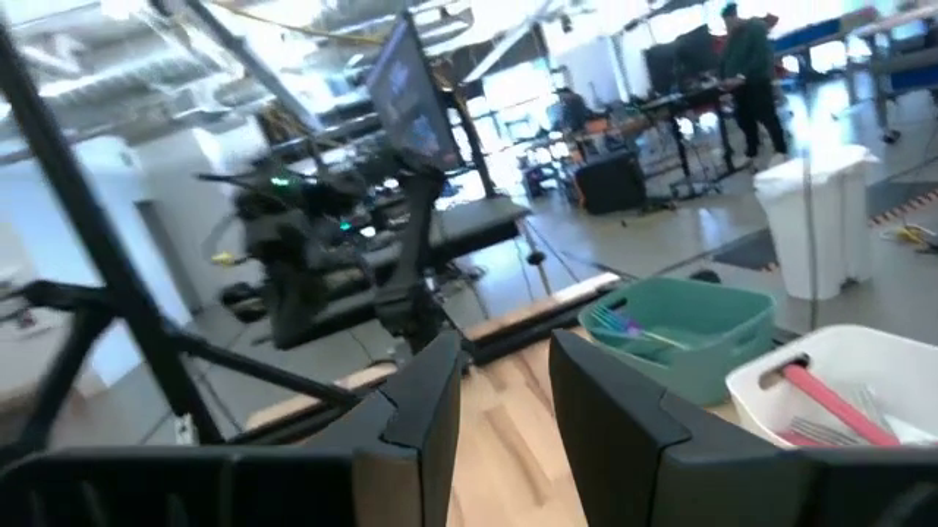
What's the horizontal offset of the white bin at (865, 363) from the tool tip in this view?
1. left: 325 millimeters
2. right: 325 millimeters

2

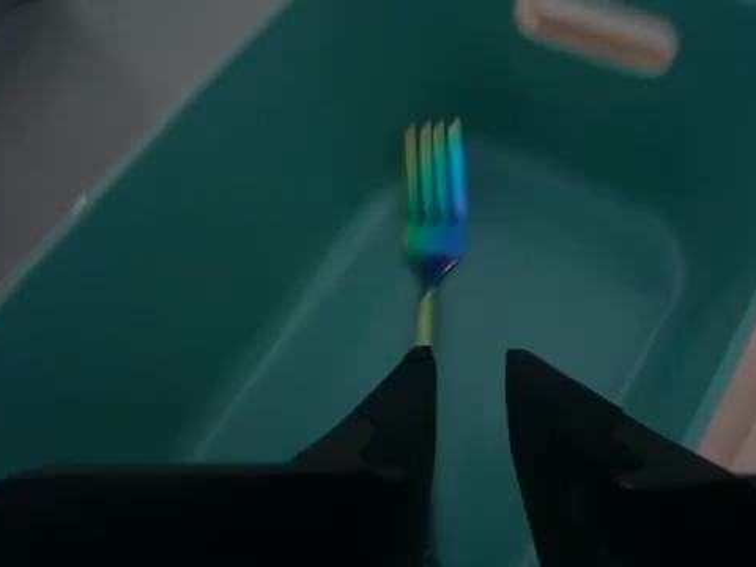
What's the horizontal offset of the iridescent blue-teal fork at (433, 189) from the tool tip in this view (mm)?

left: 11 millimeters

